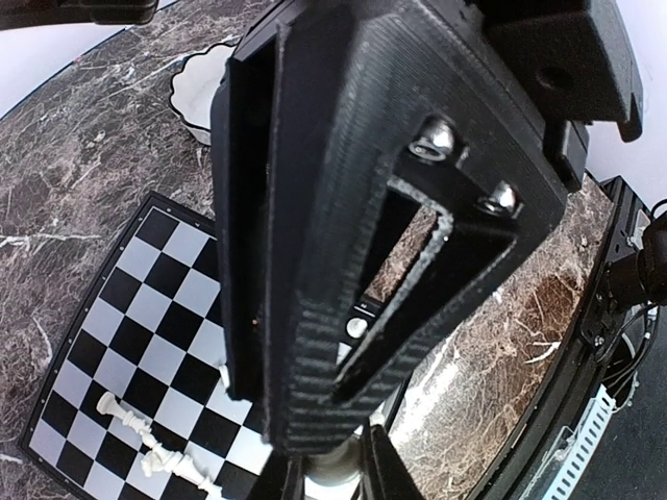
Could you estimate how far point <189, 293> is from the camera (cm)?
about 27.9 centimetres
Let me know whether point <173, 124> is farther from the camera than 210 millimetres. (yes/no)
yes
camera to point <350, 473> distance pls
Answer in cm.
about 7.9 centimetres
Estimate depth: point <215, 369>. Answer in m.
about 0.262 metres
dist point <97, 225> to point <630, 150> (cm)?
about 72.8 centimetres
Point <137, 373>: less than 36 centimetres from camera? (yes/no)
yes
